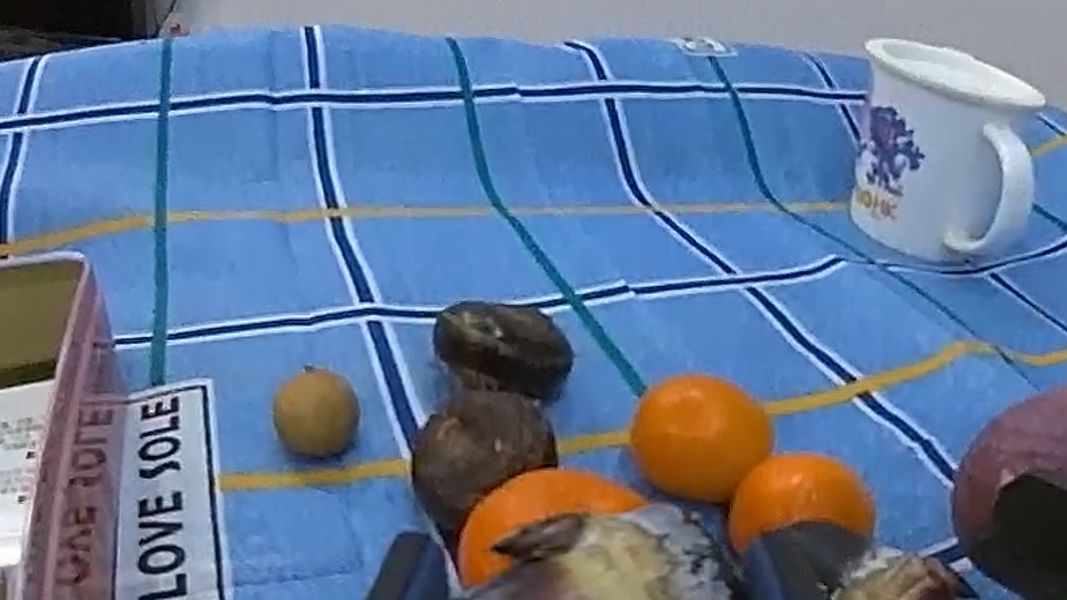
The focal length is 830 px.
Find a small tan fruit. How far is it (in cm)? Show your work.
Position in the image: (314, 410)
Edge pixels: (316, 368), (316, 457)
Size in pixels = 457 - 368 = 89 px
Actual size ≈ 2.5 cm
Distance = focal length × actual size / size in pixels = 830 × 2.5 / 89 = 23.3 cm
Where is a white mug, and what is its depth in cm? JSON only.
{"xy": [943, 161], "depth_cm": 36.7}
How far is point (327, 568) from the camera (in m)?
0.191
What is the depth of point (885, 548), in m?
0.172
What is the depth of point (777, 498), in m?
0.195
